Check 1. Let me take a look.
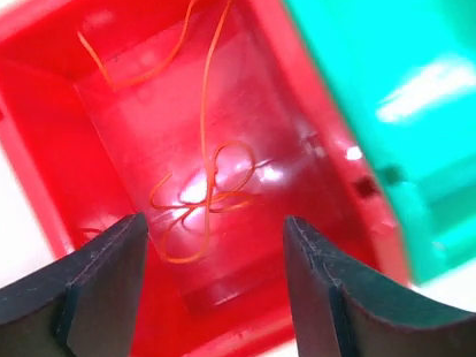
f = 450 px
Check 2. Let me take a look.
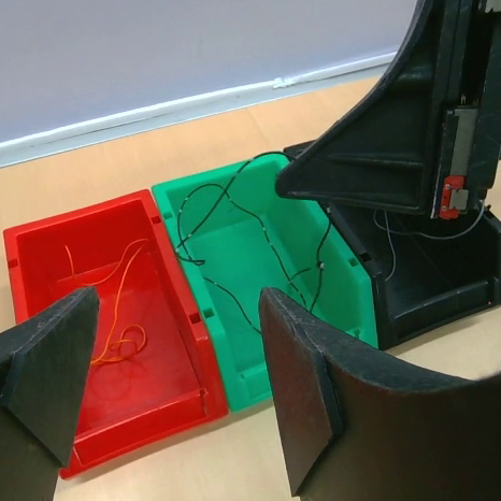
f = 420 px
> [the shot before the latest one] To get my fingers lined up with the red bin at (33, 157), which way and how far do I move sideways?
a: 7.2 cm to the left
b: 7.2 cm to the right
a
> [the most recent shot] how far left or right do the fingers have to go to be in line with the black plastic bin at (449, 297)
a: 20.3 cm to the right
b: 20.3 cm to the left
a
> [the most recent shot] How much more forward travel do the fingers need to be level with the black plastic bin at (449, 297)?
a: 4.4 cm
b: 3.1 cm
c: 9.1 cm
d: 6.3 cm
c
